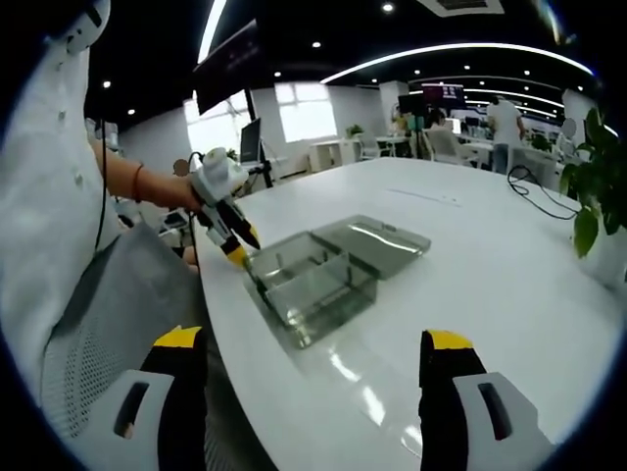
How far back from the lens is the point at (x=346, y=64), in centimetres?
375.8 cm
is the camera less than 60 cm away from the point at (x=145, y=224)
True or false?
True
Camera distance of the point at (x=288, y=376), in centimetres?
17.1 cm
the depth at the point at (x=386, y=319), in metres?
0.212 m
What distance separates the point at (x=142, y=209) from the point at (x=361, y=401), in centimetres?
412.0 cm
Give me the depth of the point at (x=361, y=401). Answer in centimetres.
13.5 cm
